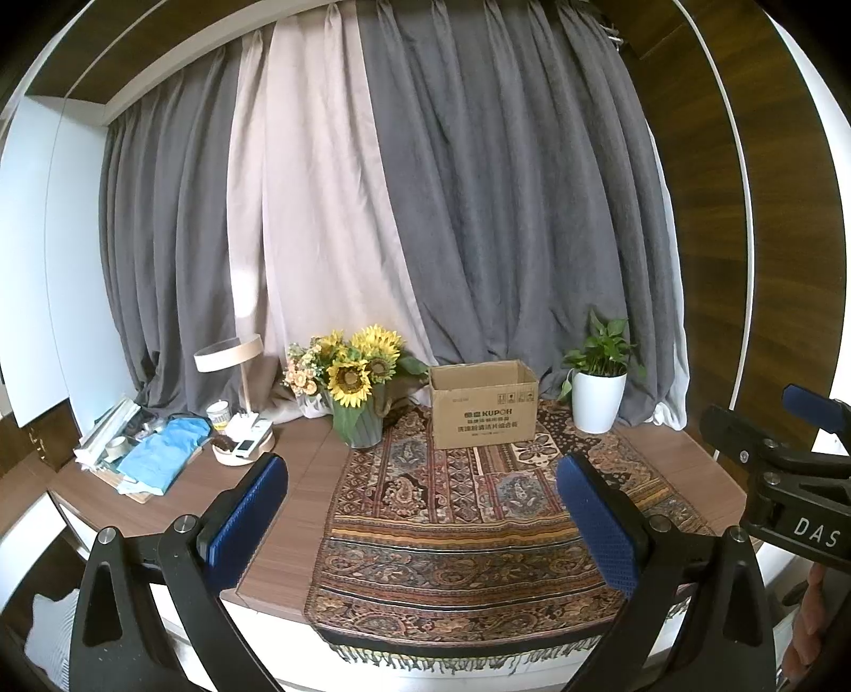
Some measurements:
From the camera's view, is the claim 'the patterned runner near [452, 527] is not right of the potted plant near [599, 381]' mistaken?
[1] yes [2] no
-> [2] no
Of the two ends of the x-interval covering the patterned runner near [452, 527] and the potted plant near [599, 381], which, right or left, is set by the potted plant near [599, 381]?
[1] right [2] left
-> [1] right
